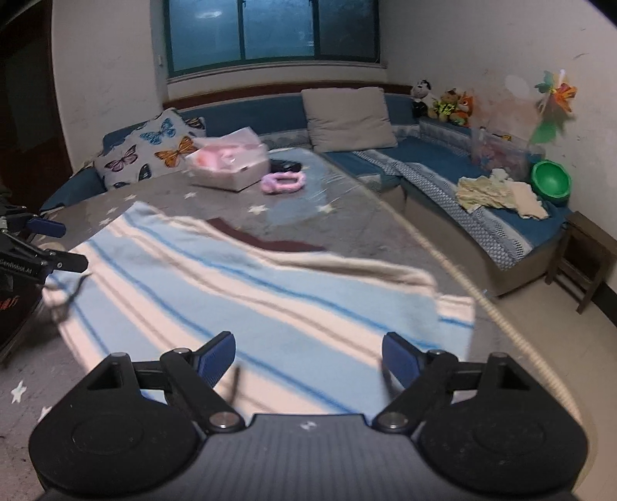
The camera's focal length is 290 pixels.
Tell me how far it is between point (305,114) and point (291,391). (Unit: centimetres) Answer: 193 cm
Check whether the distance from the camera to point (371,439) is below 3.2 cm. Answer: no
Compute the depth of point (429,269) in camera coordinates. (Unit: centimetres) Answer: 26 cm
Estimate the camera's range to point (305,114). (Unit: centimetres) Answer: 174 cm
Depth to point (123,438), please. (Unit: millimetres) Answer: 42 mm
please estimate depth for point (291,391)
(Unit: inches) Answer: 6 in
